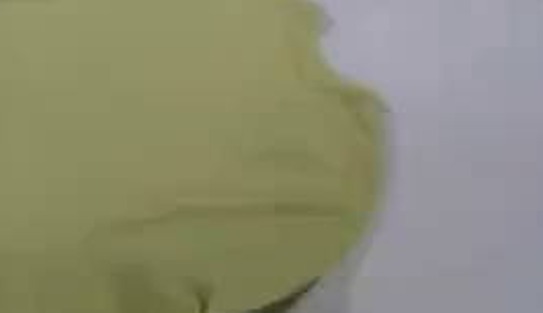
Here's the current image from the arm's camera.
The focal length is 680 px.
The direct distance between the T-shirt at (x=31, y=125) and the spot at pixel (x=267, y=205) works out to 16 cm.
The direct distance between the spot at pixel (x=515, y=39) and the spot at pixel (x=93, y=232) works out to 34 cm.
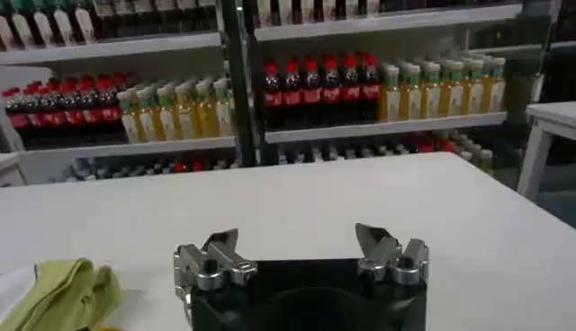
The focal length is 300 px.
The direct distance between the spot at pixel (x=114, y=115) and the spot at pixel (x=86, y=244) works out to 86 cm.
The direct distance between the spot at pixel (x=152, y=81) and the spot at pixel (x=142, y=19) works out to 32 cm.
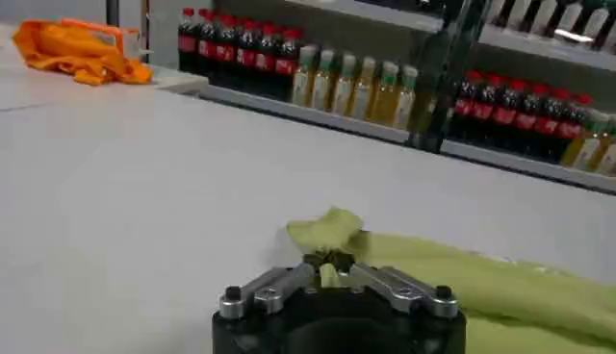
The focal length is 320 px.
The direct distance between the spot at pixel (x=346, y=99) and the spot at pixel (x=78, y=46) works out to 76 cm.
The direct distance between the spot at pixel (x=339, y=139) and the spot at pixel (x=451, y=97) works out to 57 cm.
